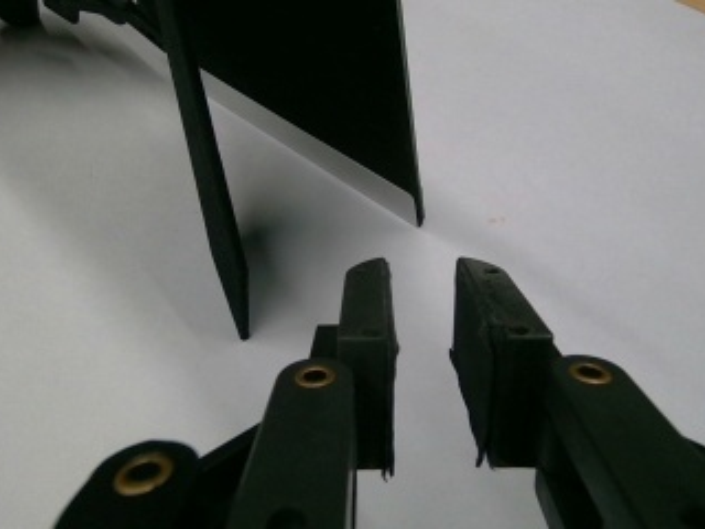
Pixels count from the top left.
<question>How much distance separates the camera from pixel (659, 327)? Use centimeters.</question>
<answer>19.7 centimeters</answer>
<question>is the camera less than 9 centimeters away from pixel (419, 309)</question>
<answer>No</answer>
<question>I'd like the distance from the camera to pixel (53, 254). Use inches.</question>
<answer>8.6 inches</answer>
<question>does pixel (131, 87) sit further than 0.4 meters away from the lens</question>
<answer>No</answer>
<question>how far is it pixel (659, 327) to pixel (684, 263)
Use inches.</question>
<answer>1.6 inches</answer>
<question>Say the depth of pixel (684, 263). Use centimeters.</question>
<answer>21.4 centimeters</answer>
